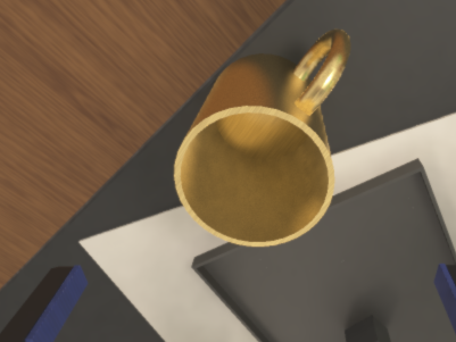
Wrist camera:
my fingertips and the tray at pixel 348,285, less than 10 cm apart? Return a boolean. False
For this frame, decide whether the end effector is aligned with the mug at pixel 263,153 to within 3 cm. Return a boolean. False
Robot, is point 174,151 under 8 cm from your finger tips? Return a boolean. False
